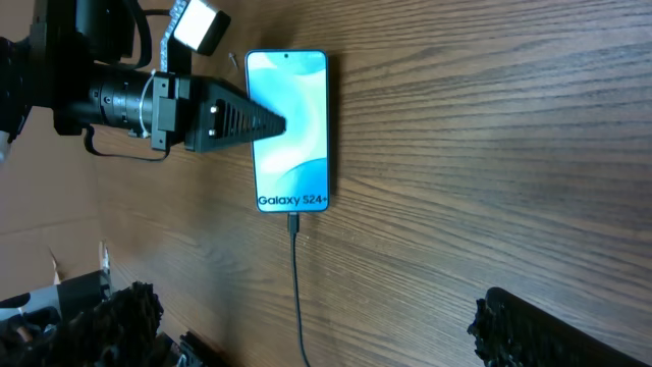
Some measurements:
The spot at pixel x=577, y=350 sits 6.1 cm from the camera.
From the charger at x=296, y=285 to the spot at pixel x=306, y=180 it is 15.8 cm.
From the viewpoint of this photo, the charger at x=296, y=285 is 41.7 cm away.
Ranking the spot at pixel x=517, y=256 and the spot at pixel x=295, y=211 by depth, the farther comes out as the spot at pixel x=295, y=211.
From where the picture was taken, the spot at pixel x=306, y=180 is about 33.2 cm away.
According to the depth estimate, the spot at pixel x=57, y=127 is 29.8 cm from the camera.
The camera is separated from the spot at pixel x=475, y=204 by 26.7 cm.
